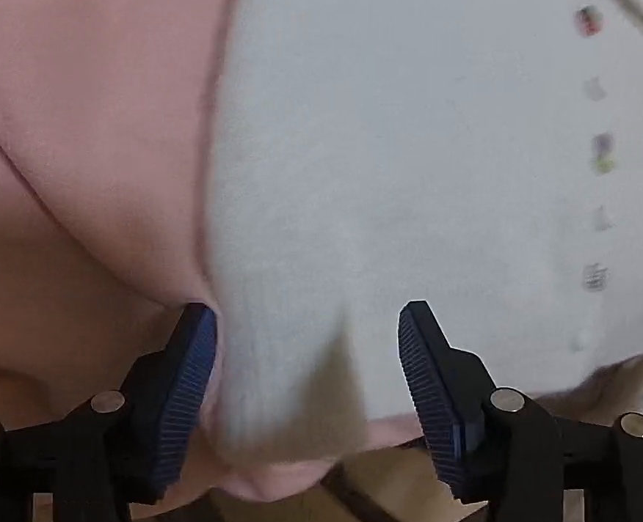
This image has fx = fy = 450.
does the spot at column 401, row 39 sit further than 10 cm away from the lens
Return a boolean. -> true
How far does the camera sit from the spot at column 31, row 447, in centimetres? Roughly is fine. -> 7 cm
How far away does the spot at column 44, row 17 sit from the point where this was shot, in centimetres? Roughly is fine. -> 10 cm
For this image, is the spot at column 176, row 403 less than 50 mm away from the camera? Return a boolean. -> false
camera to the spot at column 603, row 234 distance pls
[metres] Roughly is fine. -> 0.25 m
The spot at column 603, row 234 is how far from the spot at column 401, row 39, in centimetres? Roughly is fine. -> 19 cm
